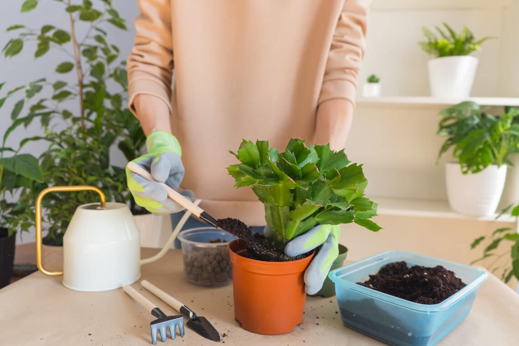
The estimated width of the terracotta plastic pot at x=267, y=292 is 0.156 metres.
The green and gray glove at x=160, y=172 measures 0.107 metres across.
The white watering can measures 0.246 metres across.
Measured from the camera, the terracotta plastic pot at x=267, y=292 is 0.925 metres away.
